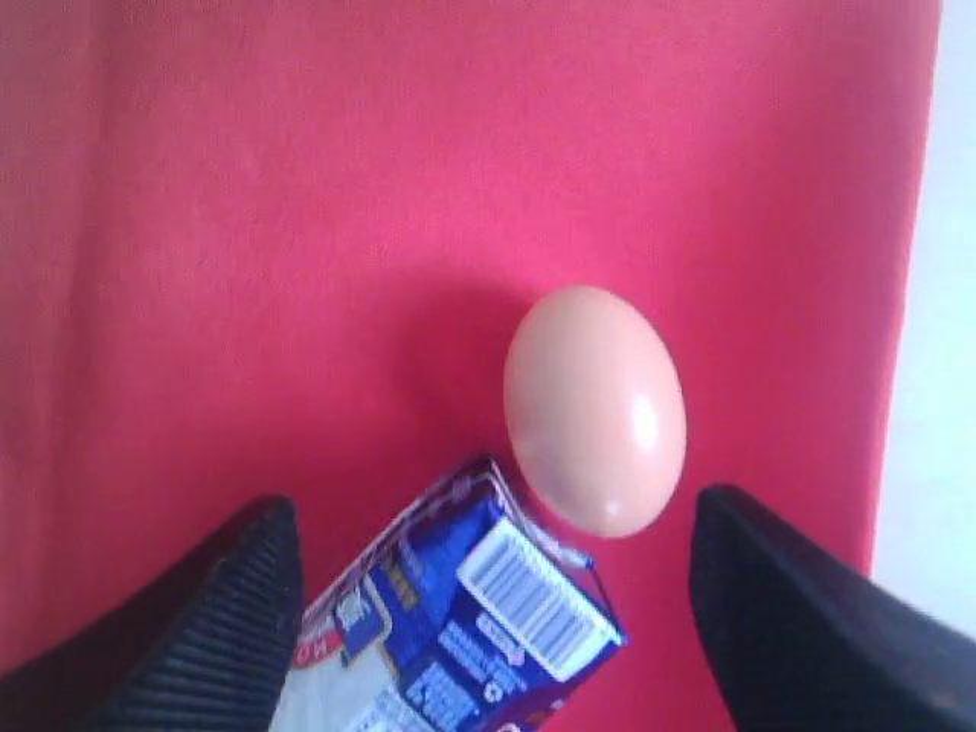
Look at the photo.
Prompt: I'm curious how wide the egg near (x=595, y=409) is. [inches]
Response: 1.6 inches

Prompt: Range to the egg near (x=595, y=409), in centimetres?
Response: 15.8 centimetres

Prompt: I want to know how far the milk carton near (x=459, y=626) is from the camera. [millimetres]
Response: 153 millimetres

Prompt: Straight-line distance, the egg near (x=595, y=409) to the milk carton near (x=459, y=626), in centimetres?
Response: 5.2 centimetres

